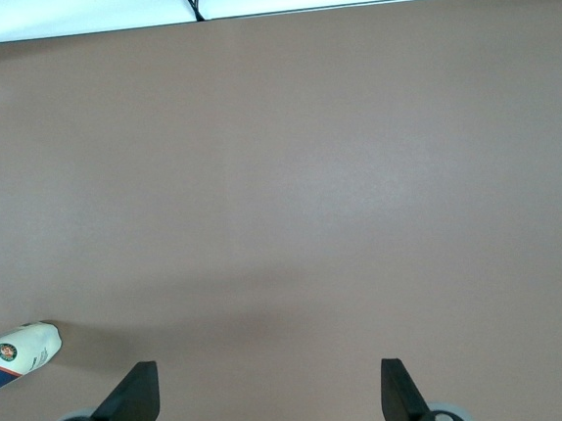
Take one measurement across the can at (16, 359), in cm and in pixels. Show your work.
Physical size ≈ 6.3 cm
Opposite edges: (3, 335), (24, 374)
Size in pixels = √((24 - 3)² + (374 - 335)²) = 44 px
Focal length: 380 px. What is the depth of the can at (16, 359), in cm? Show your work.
Distance = focal length · physical size / size in pixels = 380 · 6.3 / 44 = 54.4 cm
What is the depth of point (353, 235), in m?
0.635
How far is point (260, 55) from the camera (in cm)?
63.4
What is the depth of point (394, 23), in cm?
62.7
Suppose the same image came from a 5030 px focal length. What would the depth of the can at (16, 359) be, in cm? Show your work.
Distance = focal length · physical size / size in pixels = 5030 · 6.3 / 44 = 720.2 cm
